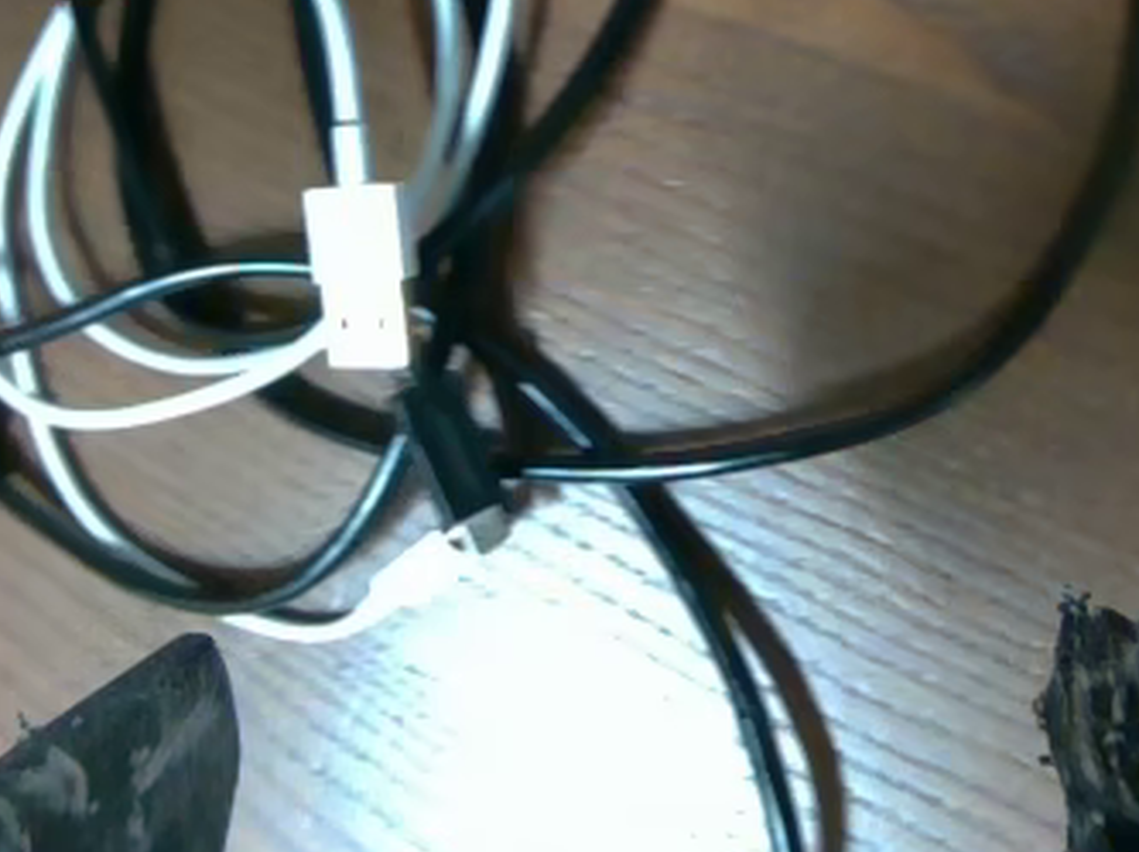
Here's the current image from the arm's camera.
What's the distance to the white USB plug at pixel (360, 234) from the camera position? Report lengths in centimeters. 15
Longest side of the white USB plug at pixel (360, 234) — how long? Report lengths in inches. 1
